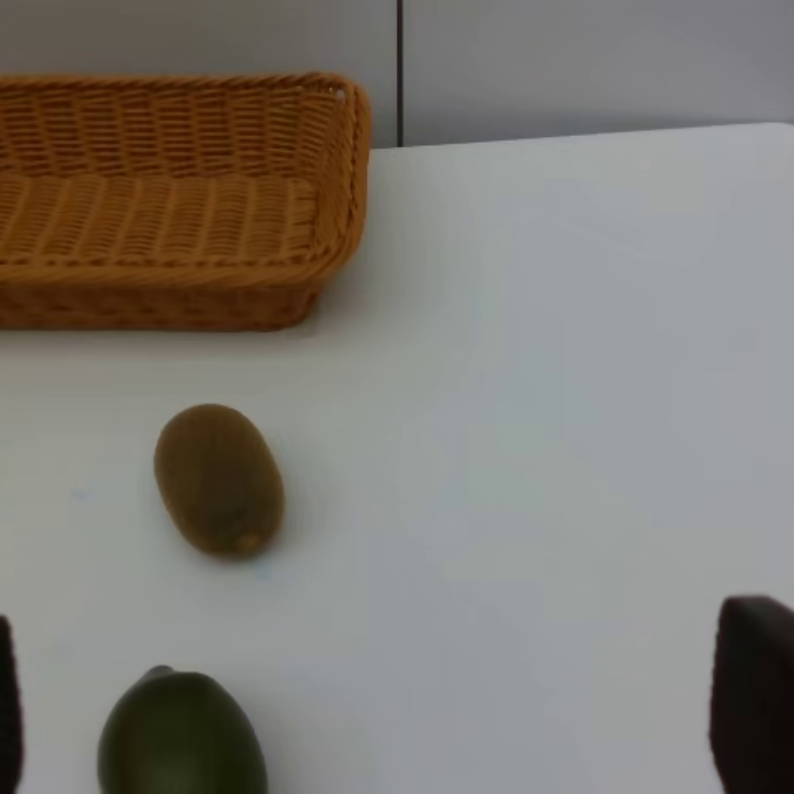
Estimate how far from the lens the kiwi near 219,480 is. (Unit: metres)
0.421 m.
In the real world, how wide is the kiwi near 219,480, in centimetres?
5.0 cm.
